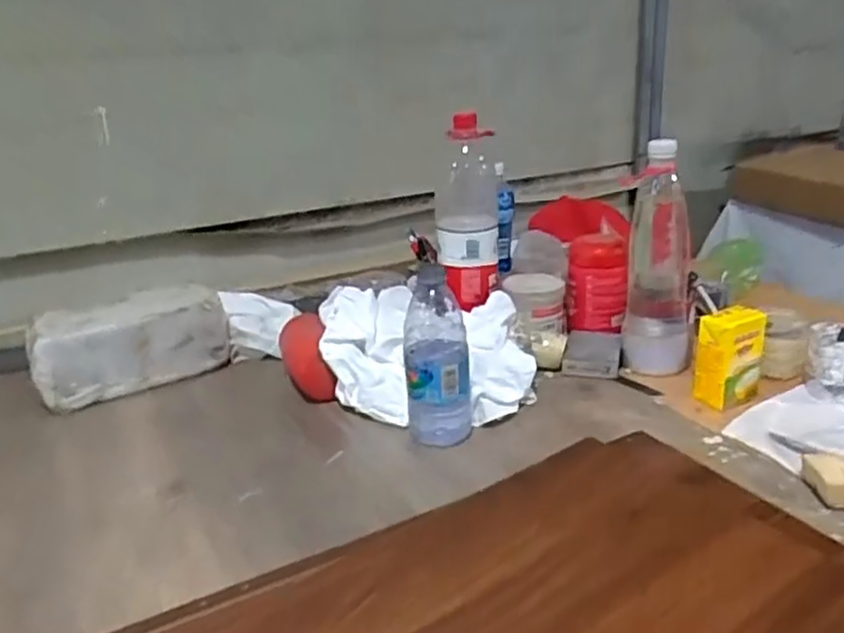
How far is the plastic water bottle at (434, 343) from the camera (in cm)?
75.8
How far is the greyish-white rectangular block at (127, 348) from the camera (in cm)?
91.7
